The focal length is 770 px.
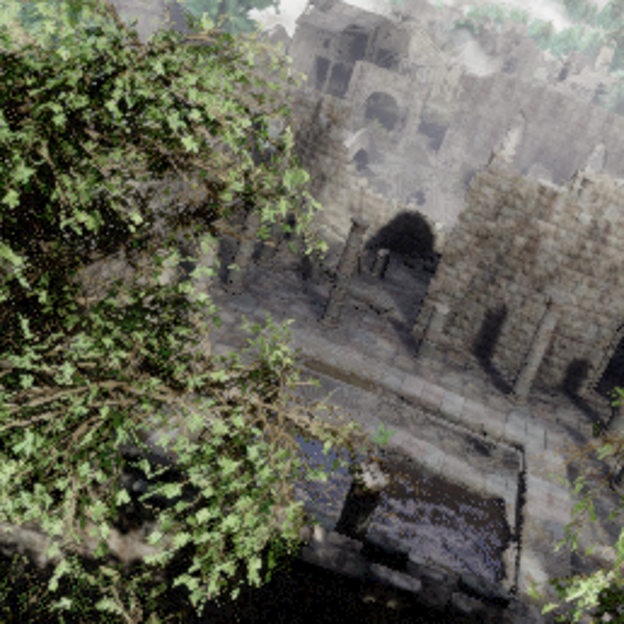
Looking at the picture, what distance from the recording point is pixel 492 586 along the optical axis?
955cm

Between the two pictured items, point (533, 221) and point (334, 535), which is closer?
point (334, 535)

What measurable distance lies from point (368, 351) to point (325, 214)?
1291 centimetres

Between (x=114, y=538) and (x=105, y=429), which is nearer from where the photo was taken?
(x=105, y=429)

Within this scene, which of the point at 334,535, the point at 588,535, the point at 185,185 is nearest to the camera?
the point at 334,535

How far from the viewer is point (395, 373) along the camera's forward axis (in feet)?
79.9

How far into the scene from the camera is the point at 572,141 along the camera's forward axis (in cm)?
7082

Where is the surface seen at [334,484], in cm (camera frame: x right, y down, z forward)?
(67, 418, 1934)

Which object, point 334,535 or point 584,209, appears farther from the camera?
point 584,209

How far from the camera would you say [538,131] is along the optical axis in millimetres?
71823

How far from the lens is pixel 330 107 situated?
151 feet

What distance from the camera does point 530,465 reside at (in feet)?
70.5

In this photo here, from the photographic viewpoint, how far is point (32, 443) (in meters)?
5.63

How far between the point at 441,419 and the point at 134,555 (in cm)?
1470

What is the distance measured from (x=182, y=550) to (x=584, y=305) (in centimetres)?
2086

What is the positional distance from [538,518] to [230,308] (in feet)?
39.5

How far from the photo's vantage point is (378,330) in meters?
28.0

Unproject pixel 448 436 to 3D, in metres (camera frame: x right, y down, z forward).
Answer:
(4.14, 3.69, 22.96)

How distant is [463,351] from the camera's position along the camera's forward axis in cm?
2861

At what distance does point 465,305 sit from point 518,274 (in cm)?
233

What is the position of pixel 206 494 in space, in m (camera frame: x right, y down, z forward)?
(-0.69, 1.25, 5.63)

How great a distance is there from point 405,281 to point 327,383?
11099mm

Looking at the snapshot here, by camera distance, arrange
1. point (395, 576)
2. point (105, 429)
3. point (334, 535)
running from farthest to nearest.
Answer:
point (334, 535) → point (395, 576) → point (105, 429)
